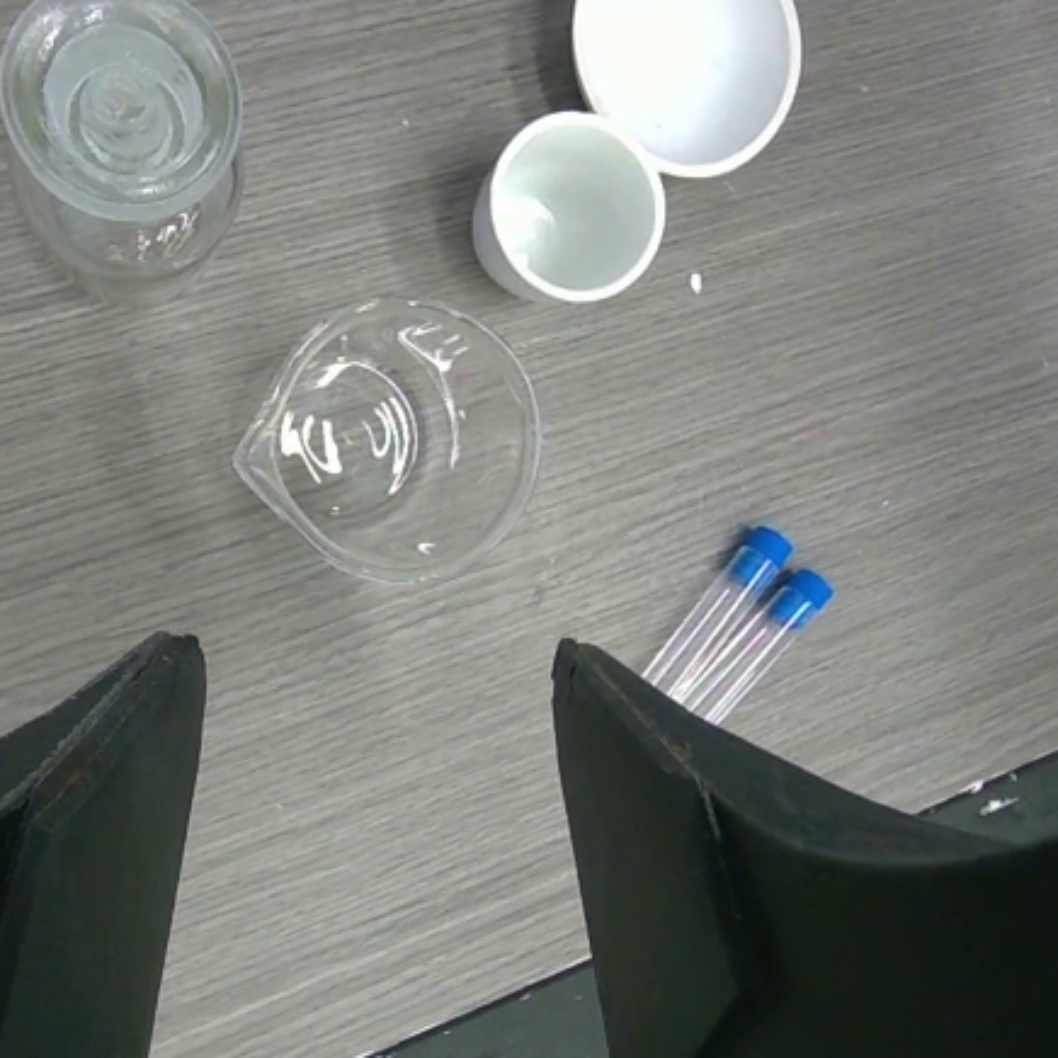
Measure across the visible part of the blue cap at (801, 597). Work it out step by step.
Physical size ≈ 1.8 cm
Edges: (781, 623), (819, 575)
Apparent size = sqrt((819 - 781)^2 + (623 - 575)^2) = 61 px
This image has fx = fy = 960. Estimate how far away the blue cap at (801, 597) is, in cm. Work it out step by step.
Distance from the camera = focal length * physical size / apparent size = 960 * 1.8 / 61 = 28.3 cm
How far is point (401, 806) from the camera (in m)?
0.272
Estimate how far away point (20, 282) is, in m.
0.232
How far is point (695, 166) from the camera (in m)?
0.252
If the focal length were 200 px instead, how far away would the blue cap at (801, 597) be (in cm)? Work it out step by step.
Distance from the camera = focal length * physical size / apparent size = 200 * 1.8 / 61 = 5.9 cm
